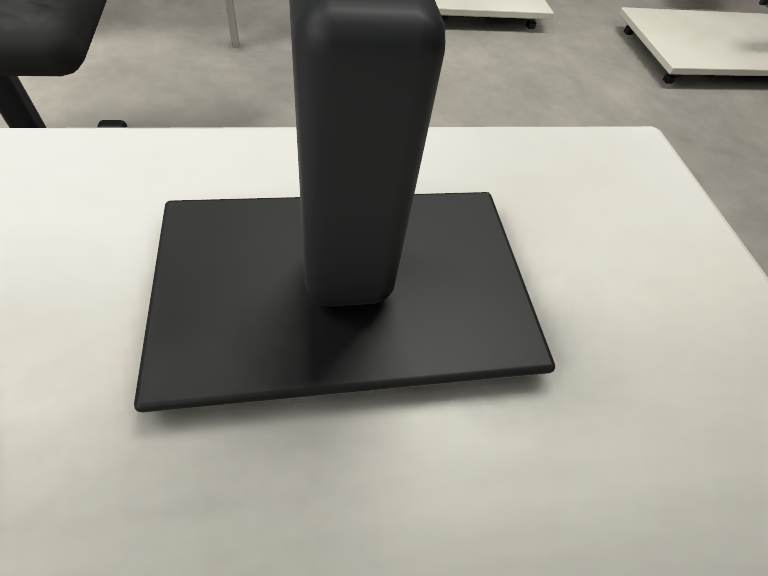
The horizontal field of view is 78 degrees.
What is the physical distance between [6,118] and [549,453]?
51.77 inches

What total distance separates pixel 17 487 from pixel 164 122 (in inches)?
58.83

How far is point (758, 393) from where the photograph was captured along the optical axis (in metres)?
0.283

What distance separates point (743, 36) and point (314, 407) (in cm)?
267.5

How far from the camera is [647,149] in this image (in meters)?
0.411

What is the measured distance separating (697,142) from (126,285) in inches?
78.91

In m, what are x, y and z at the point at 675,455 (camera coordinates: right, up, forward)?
(0.157, -0.090, 0.255)

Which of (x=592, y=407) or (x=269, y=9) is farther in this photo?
(x=269, y=9)

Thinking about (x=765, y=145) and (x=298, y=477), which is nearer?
(x=298, y=477)

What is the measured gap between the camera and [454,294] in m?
0.281

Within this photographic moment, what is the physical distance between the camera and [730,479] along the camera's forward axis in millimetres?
251

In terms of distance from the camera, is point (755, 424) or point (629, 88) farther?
point (629, 88)

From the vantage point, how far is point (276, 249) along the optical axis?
286 millimetres

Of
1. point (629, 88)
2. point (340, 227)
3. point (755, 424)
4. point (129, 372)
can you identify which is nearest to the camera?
point (340, 227)

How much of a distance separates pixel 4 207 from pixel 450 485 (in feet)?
1.054

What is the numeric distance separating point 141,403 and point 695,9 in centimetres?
310.1

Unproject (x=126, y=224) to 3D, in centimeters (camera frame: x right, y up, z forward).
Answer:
(-16.6, 4.1, 30.5)

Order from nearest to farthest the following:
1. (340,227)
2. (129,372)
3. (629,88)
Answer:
(340,227) → (129,372) → (629,88)

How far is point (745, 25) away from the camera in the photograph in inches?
83.55

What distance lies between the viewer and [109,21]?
176.6 cm

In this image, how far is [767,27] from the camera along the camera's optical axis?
7.003 ft

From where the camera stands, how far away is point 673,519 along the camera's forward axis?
23.6cm

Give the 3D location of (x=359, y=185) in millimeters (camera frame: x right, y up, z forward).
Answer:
(-10, 41, 187)
